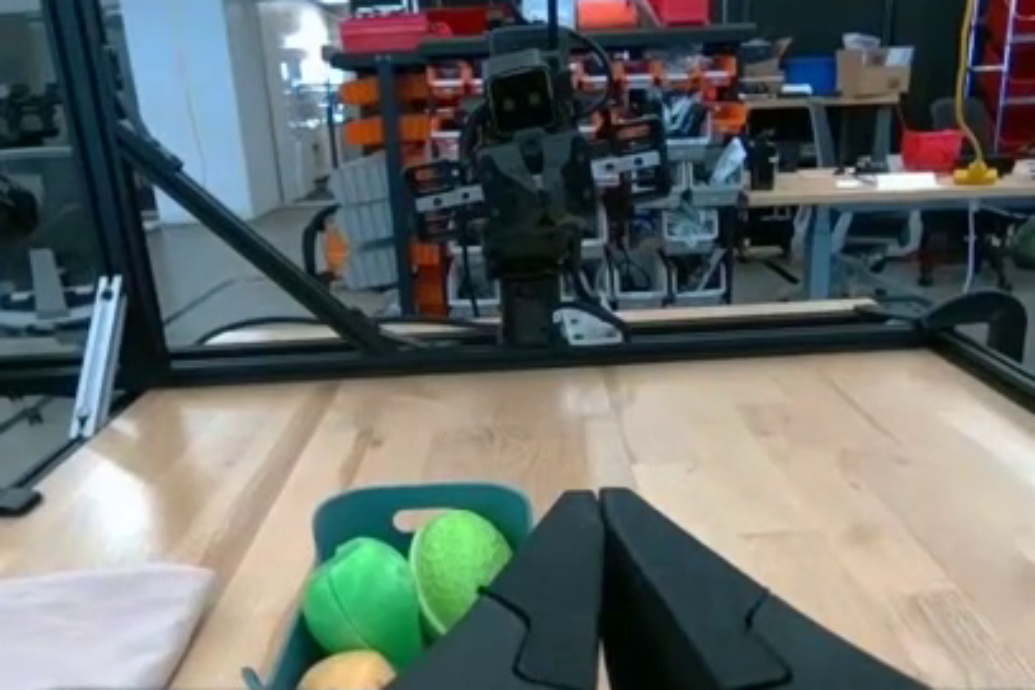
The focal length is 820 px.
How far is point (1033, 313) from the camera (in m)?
3.306
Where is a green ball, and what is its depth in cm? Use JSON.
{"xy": [361, 602], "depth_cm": 32.9}
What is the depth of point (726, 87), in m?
2.012
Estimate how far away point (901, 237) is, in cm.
337.9
